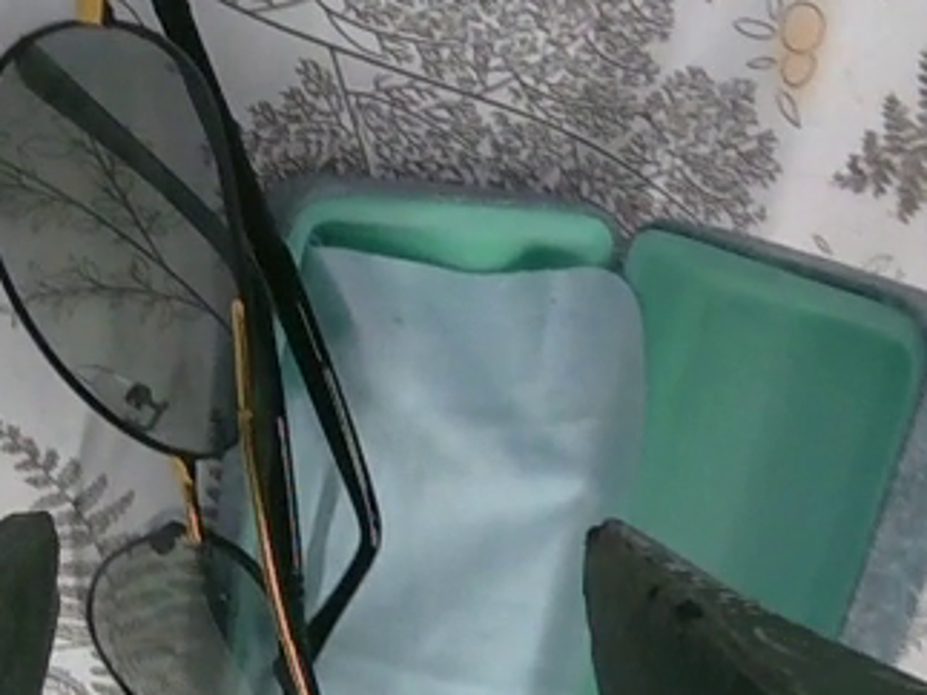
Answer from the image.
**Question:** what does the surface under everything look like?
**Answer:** it's a pale surface printed with plant and leaf drawings.

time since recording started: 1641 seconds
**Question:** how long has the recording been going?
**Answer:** it's been going for 1641 seconds.

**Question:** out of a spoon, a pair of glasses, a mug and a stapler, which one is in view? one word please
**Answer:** glasses

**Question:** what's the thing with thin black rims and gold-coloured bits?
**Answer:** it's a pair of glasses with tinted lenses.

**Question:** Say how far the tool tip is from the blue cloth at (469, 475). Report lengths in meters. A rough figure will do.
**Answer:** 0.07 metres.

**Question:** How far does the hand have to reach forward to get level with the sunglasses at (167, 389) in meters? A rough figure will do.
**Answer:** 0.05 metres.

